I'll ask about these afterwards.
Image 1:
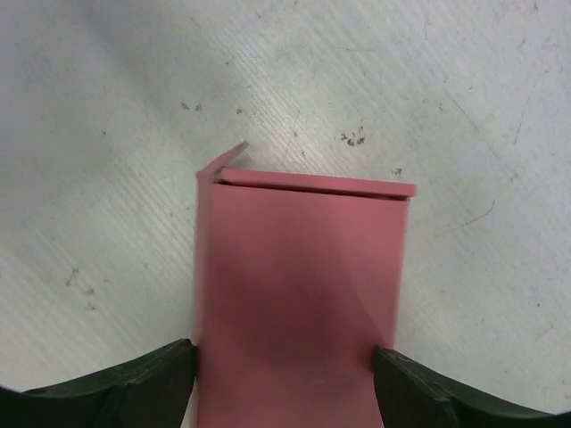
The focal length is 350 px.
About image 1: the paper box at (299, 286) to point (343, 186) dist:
4.8 cm.
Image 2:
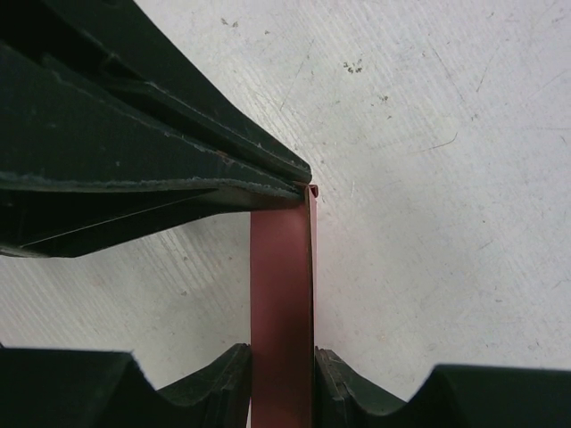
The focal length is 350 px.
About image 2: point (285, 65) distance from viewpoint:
20.6 cm.
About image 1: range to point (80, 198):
16.4 cm.
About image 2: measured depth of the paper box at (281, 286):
11.5 cm.
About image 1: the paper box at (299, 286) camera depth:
14.6 cm.
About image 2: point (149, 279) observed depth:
20.5 cm.
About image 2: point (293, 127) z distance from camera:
20.7 cm.
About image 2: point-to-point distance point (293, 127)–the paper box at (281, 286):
11.8 cm.
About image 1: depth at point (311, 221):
14.6 cm.
